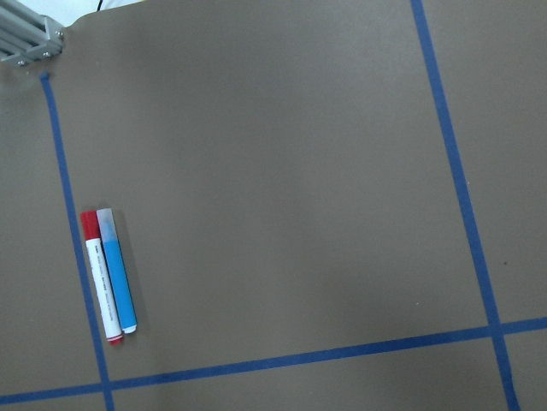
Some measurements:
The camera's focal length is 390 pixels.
Between the spot at pixel 75,336 and the spot at pixel 397,302, the lens is nearest to the spot at pixel 397,302.
The spot at pixel 25,391 is at a depth of 17.4 inches.
The distance between the lens and the spot at pixel 314,156 is 15.3 inches.
The estimated depth of the spot at pixel 211,259 from the camera is 16.0 inches.
The camera sees the spot at pixel 101,68 at a depth of 17.2 inches.
The distance of the spot at pixel 101,68 from the spot at pixel 298,263 is about 11.9 inches.
By my estimate, the spot at pixel 298,263 is 15.3 inches from the camera.
